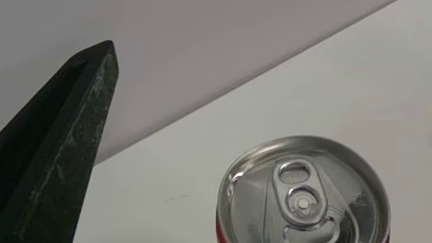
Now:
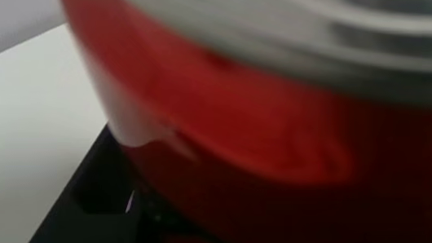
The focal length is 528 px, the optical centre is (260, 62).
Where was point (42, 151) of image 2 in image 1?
[108, 236]
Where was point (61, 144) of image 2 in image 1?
[119, 231]
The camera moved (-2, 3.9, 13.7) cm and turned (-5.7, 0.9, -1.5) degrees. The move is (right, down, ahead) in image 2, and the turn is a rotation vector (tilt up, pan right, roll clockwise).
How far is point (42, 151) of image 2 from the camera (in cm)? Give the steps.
Match in image 1: (108, 236)
Lens distortion: small
With the camera's turn undone = (108, 236) rotated by (5.7, -0.9, 1.5) degrees = (99, 176)
Disparity in x = 99 - 42 = 57 px
Pixels from centre = 99 - 260 = -161 px
Depth = (focal length × move right - pixels from centre × move ahead) / disparity = (528 × (-2) - (-161) × 13.7) / 57 = (-1056 - (-2205.7)) / 57 = 1149.7 / 57 = 20.2 cm
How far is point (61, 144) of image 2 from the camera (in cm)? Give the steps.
Match in image 1: (119, 231)
Lens distortion: small
With the camera's turn undone = (119, 231) rotated by (5.7, -0.9, 1.5) degrees = (110, 172)
Disparity in x = 110 - 61 = 49 px
Pixels from centre = 110 - 260 = -150 px
Depth = (focal length × move right - pixels from centre × move ahead) / disparity = (528 × (-2) - (-150) × 13.7) / 49 = (-1056 - (-2055)) / 49 = 999 / 49 = 20.4 cm
